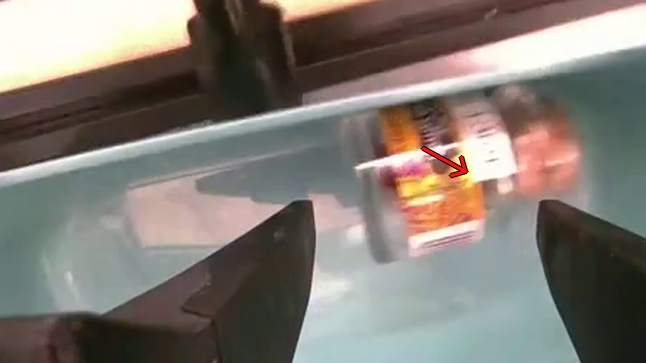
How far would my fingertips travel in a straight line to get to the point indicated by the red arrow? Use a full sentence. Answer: The distance separating the point indicated by the red arrow from the fingertips is 1.5 cm.
